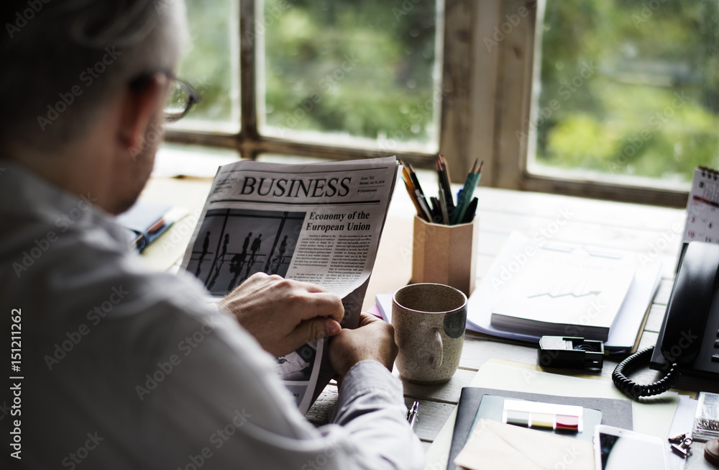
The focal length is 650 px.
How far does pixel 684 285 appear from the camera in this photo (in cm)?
93

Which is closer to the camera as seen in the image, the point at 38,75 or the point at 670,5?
the point at 38,75

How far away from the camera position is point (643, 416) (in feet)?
2.55

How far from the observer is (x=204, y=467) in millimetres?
475

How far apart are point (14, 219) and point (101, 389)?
0.14 m

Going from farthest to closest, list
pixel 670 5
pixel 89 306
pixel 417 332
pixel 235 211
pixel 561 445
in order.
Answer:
pixel 670 5 > pixel 235 211 > pixel 417 332 > pixel 561 445 > pixel 89 306

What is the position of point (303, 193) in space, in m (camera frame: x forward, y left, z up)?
(1.01, 0.09, 0.06)

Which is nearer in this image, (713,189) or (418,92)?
(713,189)

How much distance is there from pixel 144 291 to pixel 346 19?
2.30 m

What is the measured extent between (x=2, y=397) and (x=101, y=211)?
0.17 meters

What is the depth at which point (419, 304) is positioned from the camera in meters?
0.91

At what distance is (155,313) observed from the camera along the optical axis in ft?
1.54

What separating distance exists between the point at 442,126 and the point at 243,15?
93cm

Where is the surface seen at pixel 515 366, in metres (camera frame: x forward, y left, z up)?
(0.89, -0.21, -0.18)

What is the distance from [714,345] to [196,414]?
2.32ft

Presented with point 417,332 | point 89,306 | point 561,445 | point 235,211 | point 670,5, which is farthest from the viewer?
point 670,5

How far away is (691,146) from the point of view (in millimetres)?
2307

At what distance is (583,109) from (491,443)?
77.2 inches

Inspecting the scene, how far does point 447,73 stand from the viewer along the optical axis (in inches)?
95.0

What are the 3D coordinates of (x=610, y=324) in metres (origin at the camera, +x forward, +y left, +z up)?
(0.94, -0.37, -0.13)

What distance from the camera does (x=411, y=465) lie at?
0.62 meters

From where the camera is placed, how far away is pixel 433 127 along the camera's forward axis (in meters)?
2.54

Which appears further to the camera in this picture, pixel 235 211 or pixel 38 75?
pixel 235 211
